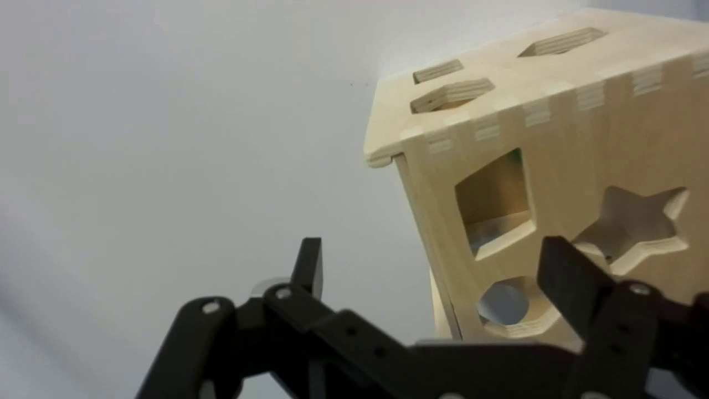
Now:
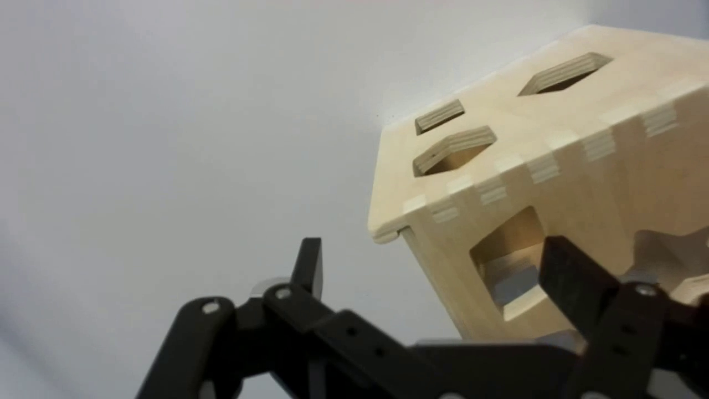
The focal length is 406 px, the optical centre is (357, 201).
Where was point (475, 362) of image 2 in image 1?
on the gripper
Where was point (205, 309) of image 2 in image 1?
on the gripper
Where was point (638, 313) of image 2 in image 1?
on the gripper
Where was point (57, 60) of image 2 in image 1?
[41, 30]
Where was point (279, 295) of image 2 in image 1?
on the gripper
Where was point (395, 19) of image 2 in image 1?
out of view
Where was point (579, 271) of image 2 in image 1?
on the gripper
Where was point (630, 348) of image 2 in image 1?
on the gripper
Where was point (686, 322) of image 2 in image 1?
on the gripper
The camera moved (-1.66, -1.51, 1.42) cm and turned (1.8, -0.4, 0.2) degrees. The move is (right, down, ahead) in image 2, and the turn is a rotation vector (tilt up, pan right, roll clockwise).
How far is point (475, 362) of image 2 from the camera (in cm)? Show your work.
Same point in image 1: it moves with the camera, so can't triangulate
Estimated depth ≈ 9.0 cm
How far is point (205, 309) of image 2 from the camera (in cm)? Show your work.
Same point in image 1: it moves with the camera, so can't triangulate
Estimated depth ≈ 10.6 cm
